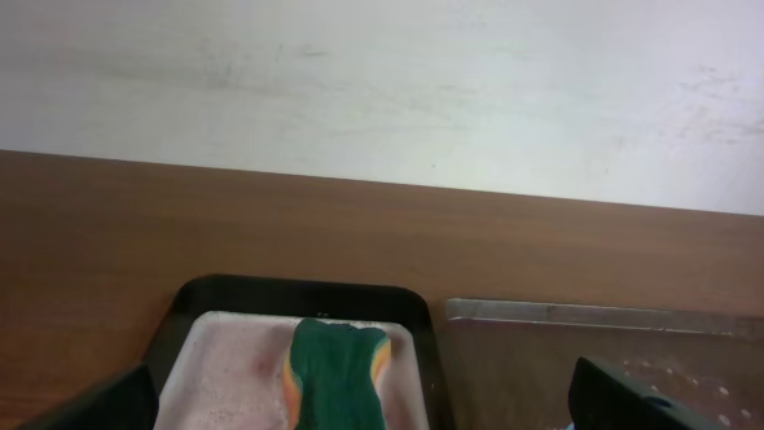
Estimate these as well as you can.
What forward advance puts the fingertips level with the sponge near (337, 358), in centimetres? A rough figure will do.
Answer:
Around 14cm.
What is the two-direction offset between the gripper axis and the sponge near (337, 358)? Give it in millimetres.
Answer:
Left 19mm, down 125mm.
